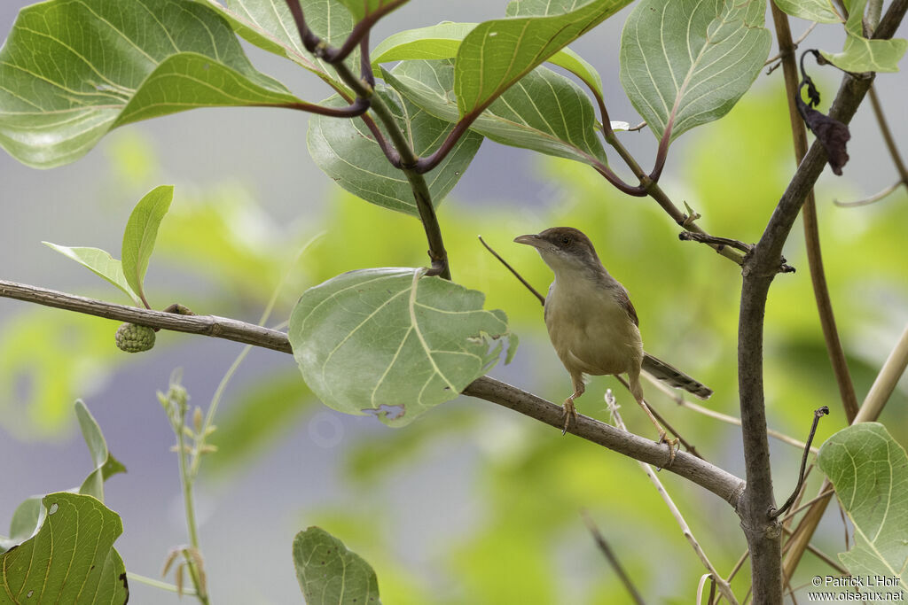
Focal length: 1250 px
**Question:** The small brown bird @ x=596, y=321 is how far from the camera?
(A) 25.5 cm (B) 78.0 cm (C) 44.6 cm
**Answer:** C

